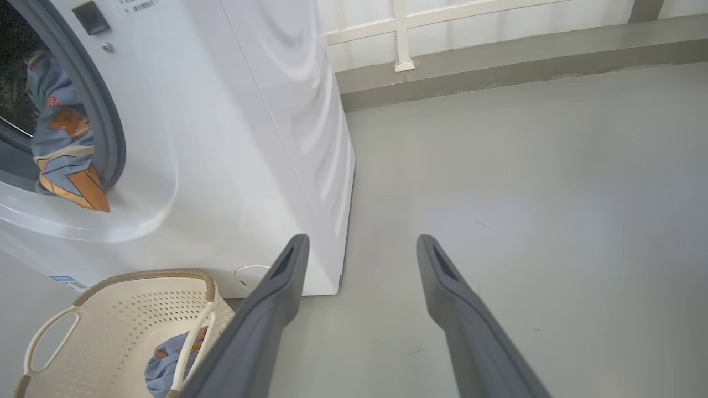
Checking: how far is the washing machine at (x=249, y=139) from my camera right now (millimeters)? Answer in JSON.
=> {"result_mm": 251}
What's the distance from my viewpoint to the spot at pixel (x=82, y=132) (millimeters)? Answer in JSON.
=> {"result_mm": 302}
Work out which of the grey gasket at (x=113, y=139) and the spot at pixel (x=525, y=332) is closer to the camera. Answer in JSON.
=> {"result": "grey gasket at (x=113, y=139)"}
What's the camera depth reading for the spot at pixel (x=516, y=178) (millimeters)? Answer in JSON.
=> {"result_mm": 579}
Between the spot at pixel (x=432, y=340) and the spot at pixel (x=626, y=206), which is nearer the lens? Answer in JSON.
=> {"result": "spot at pixel (x=432, y=340)"}
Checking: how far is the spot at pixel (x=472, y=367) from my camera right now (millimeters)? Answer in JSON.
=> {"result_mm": 63}
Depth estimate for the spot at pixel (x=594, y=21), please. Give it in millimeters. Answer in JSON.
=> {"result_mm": 921}
